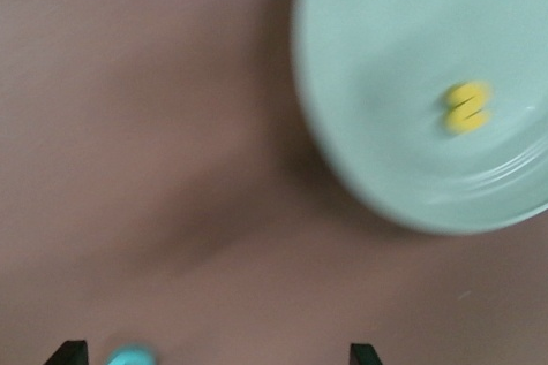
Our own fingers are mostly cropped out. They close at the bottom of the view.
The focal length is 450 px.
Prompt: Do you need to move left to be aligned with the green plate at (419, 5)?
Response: No.

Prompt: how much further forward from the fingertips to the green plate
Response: 5.8 cm.

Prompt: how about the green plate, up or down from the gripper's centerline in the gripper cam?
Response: Up.

